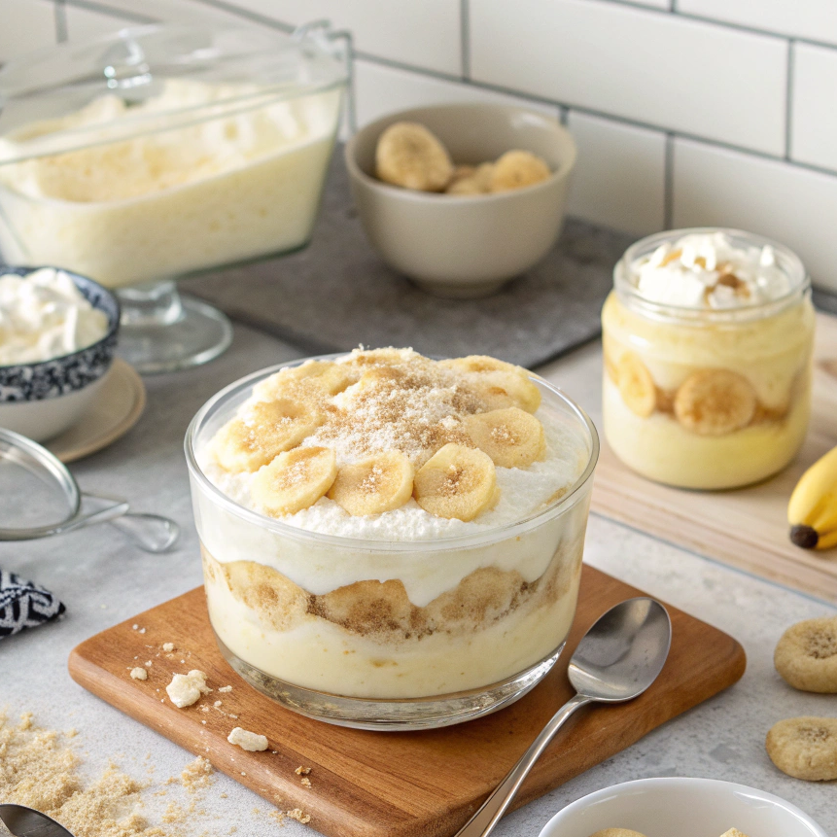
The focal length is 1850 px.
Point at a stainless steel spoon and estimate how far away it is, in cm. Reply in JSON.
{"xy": [593, 680], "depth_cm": 75.4}
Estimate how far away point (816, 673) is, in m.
0.760
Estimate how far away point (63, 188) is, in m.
1.021
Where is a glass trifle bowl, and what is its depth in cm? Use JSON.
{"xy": [402, 558], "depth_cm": 67.4}
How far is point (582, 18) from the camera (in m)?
1.135
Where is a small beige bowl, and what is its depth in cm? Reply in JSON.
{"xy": [470, 221], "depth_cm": 105.1}
